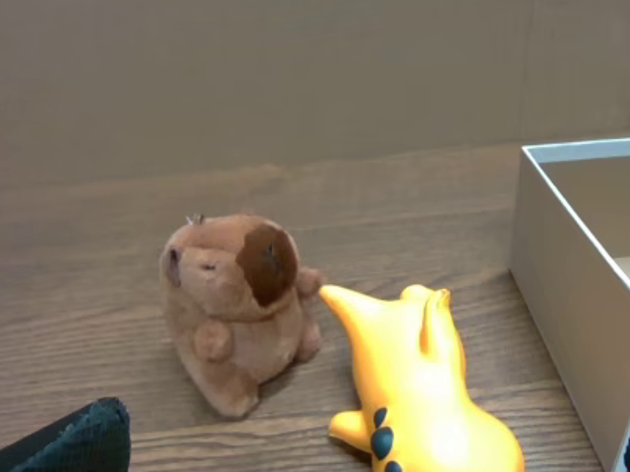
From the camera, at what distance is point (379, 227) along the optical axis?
1.535 feet

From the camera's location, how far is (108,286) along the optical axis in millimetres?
442

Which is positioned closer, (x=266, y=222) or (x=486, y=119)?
(x=266, y=222)

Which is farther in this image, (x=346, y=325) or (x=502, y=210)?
(x=502, y=210)

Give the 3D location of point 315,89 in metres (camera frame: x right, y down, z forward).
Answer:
(0.002, -0.161, 0.568)

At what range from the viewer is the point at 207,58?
553mm

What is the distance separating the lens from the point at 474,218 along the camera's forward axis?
1.508ft

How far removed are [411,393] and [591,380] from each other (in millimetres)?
102

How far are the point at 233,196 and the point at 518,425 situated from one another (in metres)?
0.382

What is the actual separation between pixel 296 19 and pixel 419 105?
0.163 m

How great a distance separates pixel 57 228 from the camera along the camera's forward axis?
1.785ft

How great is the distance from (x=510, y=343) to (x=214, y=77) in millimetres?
413

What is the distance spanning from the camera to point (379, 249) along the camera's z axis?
1.434ft

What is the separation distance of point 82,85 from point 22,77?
5.7 centimetres

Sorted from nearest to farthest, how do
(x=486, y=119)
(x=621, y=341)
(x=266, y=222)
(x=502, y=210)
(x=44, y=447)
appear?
1. (x=44, y=447)
2. (x=621, y=341)
3. (x=266, y=222)
4. (x=502, y=210)
5. (x=486, y=119)

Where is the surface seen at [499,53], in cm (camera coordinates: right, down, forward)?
(20.4, -20.2, 54.3)

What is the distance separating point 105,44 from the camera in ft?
1.798

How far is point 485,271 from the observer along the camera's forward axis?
1.281ft

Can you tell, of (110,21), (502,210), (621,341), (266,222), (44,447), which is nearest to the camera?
(44,447)

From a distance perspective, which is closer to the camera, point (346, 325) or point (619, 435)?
point (619, 435)

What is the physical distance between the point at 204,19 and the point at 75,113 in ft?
0.587

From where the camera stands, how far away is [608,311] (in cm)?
21.8

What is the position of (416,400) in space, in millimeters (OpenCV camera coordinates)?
(45, 73, 219)
